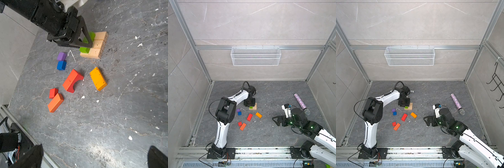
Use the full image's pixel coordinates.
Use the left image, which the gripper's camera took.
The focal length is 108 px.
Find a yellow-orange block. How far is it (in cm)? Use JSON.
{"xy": [98, 78], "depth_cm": 28.7}
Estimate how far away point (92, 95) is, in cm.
30.2
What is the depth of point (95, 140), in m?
0.263
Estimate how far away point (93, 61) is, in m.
0.332
